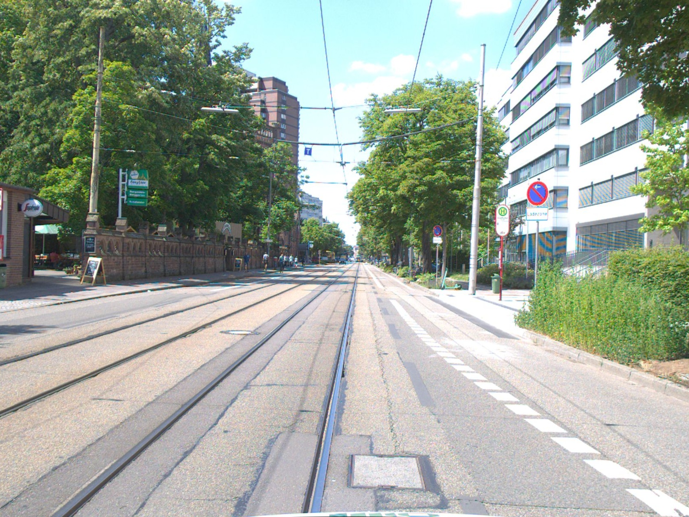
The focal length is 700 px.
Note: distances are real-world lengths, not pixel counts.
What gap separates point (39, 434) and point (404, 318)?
44.8 feet

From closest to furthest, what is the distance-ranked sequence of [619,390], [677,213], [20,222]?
[619,390]
[677,213]
[20,222]

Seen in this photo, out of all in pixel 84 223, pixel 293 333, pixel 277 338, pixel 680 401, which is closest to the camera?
pixel 680 401

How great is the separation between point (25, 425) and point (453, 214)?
116ft

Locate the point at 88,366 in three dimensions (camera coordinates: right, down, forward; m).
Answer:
(-3.47, 1.40, 9.43)

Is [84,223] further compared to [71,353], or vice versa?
[84,223]

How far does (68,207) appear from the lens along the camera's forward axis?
3357 cm

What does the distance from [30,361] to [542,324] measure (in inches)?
397

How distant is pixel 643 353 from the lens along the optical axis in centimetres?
1082

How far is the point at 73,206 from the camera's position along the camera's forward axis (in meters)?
34.2

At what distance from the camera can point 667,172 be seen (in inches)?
871

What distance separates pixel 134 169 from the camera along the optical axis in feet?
113

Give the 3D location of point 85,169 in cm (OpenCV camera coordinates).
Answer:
(-1311, -428, 3520)

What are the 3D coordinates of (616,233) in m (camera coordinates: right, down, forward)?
(17.85, -1.58, 45.53)

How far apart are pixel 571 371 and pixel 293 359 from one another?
13.9 feet

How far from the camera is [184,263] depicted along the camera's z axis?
1761 inches

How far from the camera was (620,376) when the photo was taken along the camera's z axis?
10.4m

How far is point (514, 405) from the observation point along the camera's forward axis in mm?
7608

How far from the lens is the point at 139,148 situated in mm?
35697

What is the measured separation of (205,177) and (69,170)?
2364cm

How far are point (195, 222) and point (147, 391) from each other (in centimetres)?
5041

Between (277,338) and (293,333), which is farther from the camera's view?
(293,333)

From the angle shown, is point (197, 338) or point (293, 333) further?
point (293, 333)
